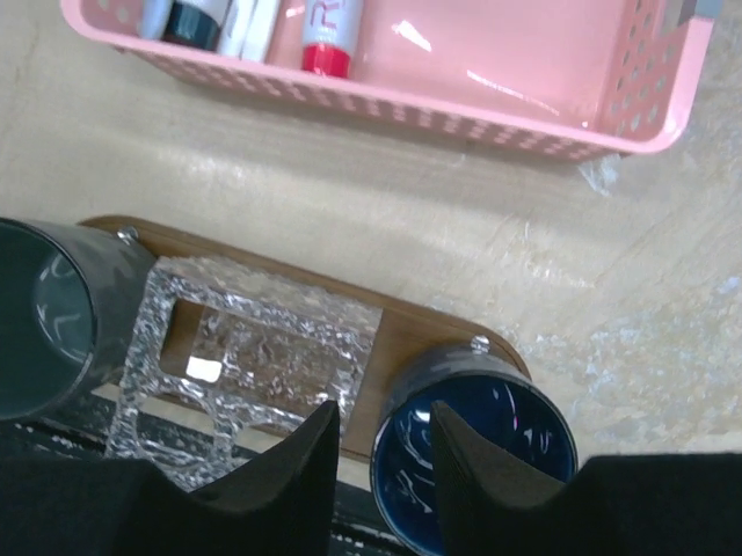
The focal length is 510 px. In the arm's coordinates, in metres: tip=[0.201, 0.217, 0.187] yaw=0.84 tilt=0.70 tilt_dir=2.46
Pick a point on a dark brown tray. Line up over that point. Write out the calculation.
Dark brown tray: at (415, 329)
Going straight down, the gripper lands at: (395, 337)
Offset right in the picture ≈ 0.012 m
Offset up in the picture ≈ 0.004 m
Picture right, in the arm's axes = (cos(yaw), sin(yaw)) = (cos(0.84), sin(0.84)) = (0.667, 0.745)
Picture up, in the arm's axes = (-sin(yaw), cos(yaw)) = (-0.745, 0.667)
Move = offset right × picture right + offset up × picture up = 0.012 × (0.667, 0.745) + 0.004 × (-0.745, 0.667) = (0.005, 0.012) m
Goal = tip + move = (0.201, 0.217) + (0.005, 0.012) = (0.206, 0.229) m
Length of the move = √(0.005² + 0.012²) = 0.013 m
Lined up before moving (within 0.02 m)? 0.013 < 0.02, so yes
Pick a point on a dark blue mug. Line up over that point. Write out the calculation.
Dark blue mug: at (457, 375)
Going straight down, the gripper lands at: (395, 337)
Offset right in the picture ≈ 0.028 m
Offset up in the picture ≈ -0.004 m
Picture right, in the arm's axes = (cos(yaw), sin(yaw)) = (cos(0.84), sin(0.84)) = (0.667, 0.745)
Picture up, in the arm's axes = (-sin(yaw), cos(yaw)) = (-0.745, 0.667)
Move = offset right × picture right + offset up × picture up = 0.028 × (0.667, 0.745) + (-0.004) × (-0.745, 0.667) = (0.022, 0.018) m
Goal = tip + move = (0.201, 0.217) + (0.022, 0.018) = (0.223, 0.235) m
Length of the move = √(0.022² + 0.018²) = 0.028 m
Lined up before moving (within 0.02 m)? 0.028 ≥ 0.02, so no
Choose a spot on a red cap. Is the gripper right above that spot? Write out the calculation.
Red cap: at (324, 58)
Going straight down, the gripper lands at: (395, 337)
Offset right in the picture ≈ -0.039 m
Offset up in the picture ≈ 0.159 m
Picture right, in the arm's axes = (cos(yaw), sin(yaw)) = (cos(0.84), sin(0.84)) = (0.667, 0.745)
Picture up, in the arm's axes = (-sin(yaw), cos(yaw)) = (-0.745, 0.667)
Move = offset right × picture right + offset up × picture up = -0.039 × (0.667, 0.745) + 0.159 × (-0.745, 0.667) = (-0.144, 0.077) m
Goal = tip + move = (0.201, 0.217) + (-0.144, 0.077) = (0.057, 0.294) m
Length of the move = √((-0.144)² + 0.077²) = 0.163 m
Lined up (within 0.02 m)? 0.163 ≥ 0.02, so no
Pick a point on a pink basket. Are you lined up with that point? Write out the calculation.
Pink basket: at (587, 97)
Going straight down, the gripper lands at: (395, 337)
Offset right in the picture ≈ 0.118 m
Offset up in the picture ≈ 0.146 m
Picture right, in the arm's axes = (cos(yaw), sin(yaw)) = (cos(0.84), sin(0.84)) = (0.667, 0.745)
Picture up, in the arm's axes = (-sin(yaw), cos(yaw)) = (-0.745, 0.667)
Move = offset right × picture right + offset up × picture up = 0.118 × (0.667, 0.745) + 0.146 × (-0.745, 0.667) = (-0.030, 0.185) m
Goal = tip + move = (0.201, 0.217) + (-0.030, 0.185) = (0.171, 0.402) m
Length of the move = √((-0.030)² + 0.185²) = 0.187 m
Lined up (within 0.02 m)? 0.187 ≥ 0.02, so no
